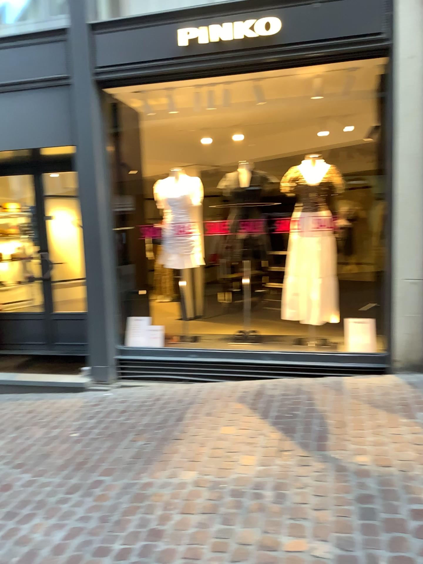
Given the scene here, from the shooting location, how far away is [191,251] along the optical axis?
4570 millimetres

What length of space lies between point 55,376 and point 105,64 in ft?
9.70

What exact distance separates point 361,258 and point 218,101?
80.1 inches

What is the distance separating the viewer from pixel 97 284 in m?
4.50

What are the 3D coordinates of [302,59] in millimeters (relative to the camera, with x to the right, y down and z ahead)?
(743, -1760, 3820)

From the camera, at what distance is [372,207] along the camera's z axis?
3.97 meters

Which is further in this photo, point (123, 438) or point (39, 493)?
point (123, 438)

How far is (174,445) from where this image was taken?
3023mm

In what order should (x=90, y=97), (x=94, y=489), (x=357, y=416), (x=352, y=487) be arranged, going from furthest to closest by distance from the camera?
(x=90, y=97) → (x=357, y=416) → (x=94, y=489) → (x=352, y=487)

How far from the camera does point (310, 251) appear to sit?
169 inches

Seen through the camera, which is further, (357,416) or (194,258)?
(194,258)

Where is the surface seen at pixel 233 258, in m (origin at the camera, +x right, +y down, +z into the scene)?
(0.22, -0.17, 4.48)

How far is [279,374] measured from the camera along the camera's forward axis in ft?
13.7

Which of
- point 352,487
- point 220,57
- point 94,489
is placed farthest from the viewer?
point 220,57

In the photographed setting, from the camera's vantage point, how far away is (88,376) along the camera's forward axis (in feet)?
14.8

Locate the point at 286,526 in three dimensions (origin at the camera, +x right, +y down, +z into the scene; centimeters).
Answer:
(34, 111, 209)

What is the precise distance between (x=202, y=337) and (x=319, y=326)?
112cm

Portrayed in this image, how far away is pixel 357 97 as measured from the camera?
14.6 feet

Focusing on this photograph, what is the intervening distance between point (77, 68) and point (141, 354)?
267cm

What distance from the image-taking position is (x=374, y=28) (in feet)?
12.0

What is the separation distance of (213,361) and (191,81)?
251 cm

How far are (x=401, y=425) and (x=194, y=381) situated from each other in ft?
6.41
